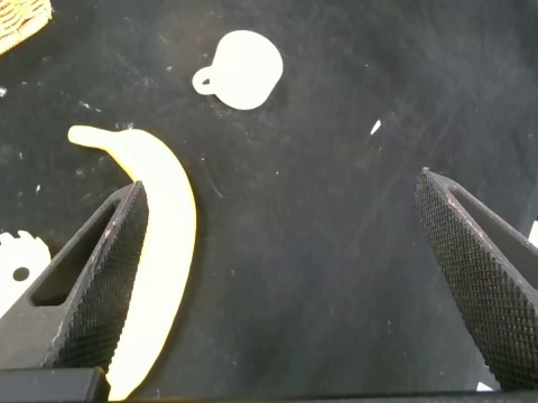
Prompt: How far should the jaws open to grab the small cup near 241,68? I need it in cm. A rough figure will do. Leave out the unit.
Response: 5

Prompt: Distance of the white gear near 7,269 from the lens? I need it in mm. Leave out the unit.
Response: 223

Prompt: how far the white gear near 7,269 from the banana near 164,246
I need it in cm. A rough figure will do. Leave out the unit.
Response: 10

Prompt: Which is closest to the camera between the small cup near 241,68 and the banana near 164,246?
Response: banana

